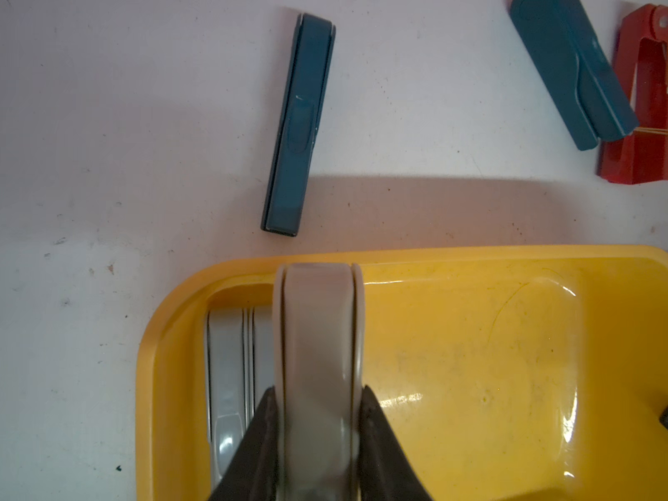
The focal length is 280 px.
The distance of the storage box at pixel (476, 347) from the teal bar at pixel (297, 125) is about 222 mm.
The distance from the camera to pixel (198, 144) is 190 mm.
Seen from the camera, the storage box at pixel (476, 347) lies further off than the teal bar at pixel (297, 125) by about 74 mm.
